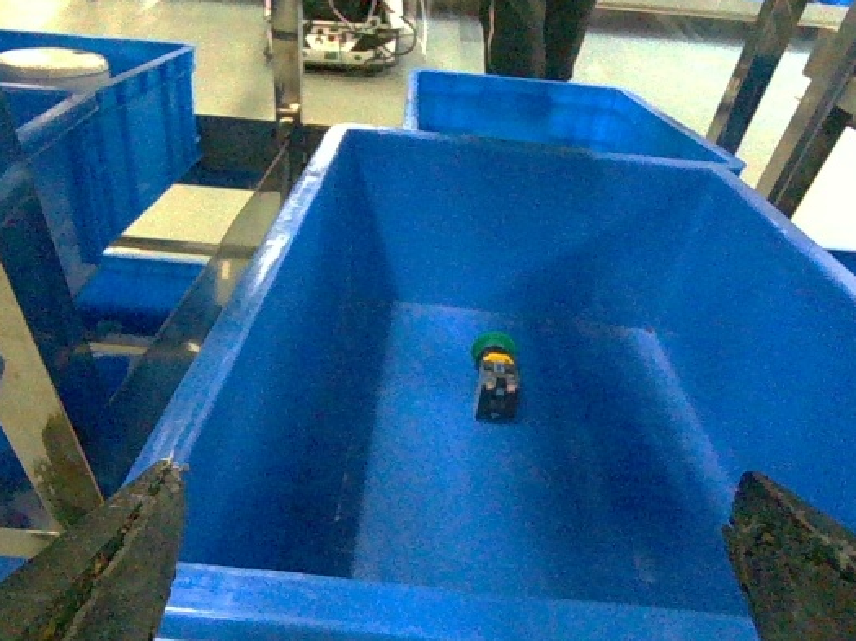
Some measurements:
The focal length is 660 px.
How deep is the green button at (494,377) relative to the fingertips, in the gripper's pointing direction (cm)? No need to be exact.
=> 35 centimetres
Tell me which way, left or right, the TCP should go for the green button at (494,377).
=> Right
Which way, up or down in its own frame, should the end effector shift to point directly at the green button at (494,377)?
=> Down
